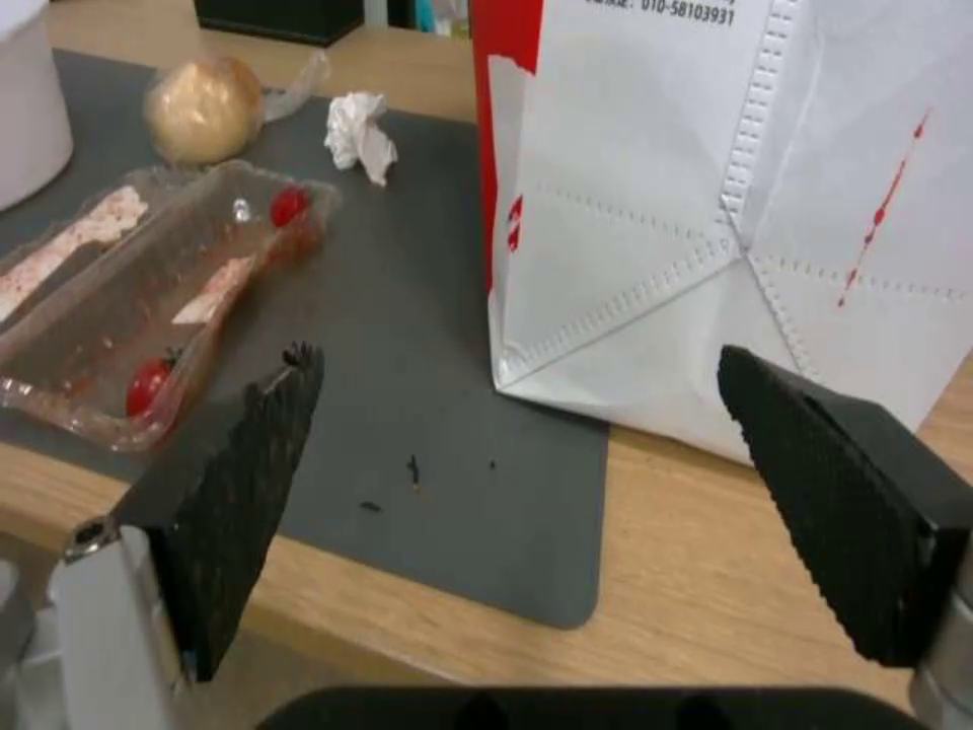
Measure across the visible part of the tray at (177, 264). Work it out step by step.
Physical size ≈ 19.5 cm
Edges: (50, 423), (256, 168)
Size in pixels = sqrt((256 - 50)^2 + (423 - 168)^2) = 328 px
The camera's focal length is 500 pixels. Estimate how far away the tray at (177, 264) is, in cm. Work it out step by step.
Distance = focal length * physical size / size in pixels = 500 * 19.5 / 328 = 29.7 cm
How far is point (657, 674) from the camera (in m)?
0.200
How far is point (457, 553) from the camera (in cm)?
22.6
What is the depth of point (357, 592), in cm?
21.3
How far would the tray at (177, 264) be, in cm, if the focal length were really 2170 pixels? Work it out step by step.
Distance = focal length * physical size / size in pixels = 2170 * 19.5 / 328 = 129.0 cm
